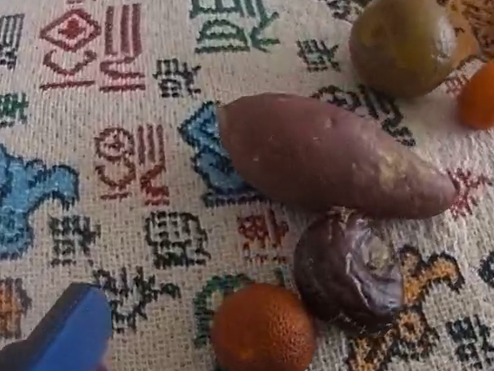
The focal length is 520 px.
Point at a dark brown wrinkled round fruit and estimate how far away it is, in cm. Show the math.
Pixel: (346, 268)
Endpoints: (303, 232), (394, 319)
Apparent size = sqrt((394 - 303)**2 + (319 - 232)**2) = 126 px
Actual size ~ 3.9 cm
Depth = focal length * actual size / apparent size = 520 * 3.9 / 126 = 16.1 cm
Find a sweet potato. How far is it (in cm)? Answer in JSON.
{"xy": [304, 151], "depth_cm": 17.1}
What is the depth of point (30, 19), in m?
0.23
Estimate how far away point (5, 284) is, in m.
0.15
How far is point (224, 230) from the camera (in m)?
0.18
